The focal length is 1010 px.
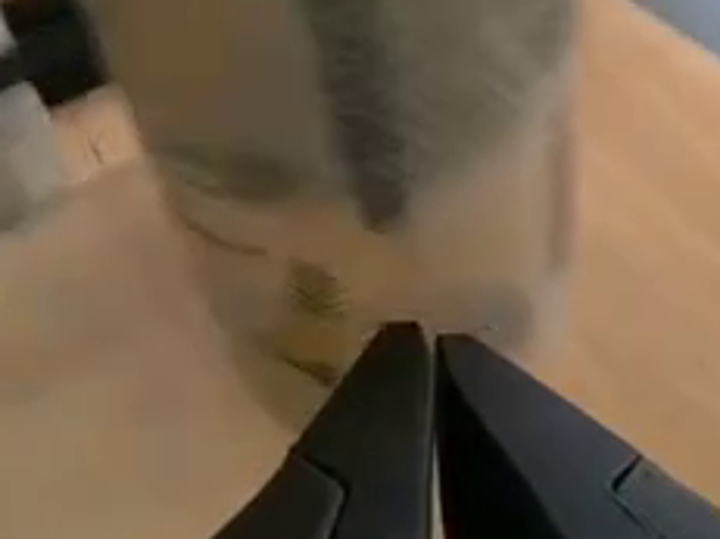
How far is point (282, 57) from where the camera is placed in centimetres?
9.8

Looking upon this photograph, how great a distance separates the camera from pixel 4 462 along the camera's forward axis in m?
0.153

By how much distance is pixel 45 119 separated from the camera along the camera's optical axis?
0.965ft

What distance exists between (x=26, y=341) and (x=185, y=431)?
0.116 ft

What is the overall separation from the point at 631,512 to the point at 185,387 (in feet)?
0.326

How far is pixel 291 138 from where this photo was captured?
0.105 meters

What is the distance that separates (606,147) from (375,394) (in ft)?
0.345

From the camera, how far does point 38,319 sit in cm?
17.0

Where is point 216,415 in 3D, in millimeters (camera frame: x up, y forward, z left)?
(-21, 152, 21)

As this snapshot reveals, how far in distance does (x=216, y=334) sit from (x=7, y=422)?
0.034m

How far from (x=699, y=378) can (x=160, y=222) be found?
0.094 metres

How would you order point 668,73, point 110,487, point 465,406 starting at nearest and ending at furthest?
1. point 465,406
2. point 110,487
3. point 668,73

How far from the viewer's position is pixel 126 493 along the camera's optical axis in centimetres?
14.6

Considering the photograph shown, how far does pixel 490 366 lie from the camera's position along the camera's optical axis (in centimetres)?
9.4

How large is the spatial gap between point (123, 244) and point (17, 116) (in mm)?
117

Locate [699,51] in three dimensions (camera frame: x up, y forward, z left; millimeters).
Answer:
(42, 190, -65)

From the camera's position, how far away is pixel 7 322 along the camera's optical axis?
170 mm

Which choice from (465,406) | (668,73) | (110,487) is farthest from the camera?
(668,73)

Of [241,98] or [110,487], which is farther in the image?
[110,487]

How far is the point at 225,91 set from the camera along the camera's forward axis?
103 mm

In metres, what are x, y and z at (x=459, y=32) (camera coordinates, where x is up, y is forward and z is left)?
(0.024, 0.099, -0.010)

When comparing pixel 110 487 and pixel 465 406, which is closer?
pixel 465 406
